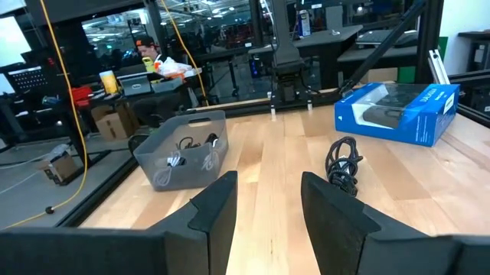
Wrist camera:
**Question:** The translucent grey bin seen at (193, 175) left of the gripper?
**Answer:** yes

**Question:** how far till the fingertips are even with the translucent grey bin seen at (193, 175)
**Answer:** about 28.8 cm

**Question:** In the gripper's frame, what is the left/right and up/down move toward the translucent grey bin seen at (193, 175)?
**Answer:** 10.5 cm left; 15.1 cm down

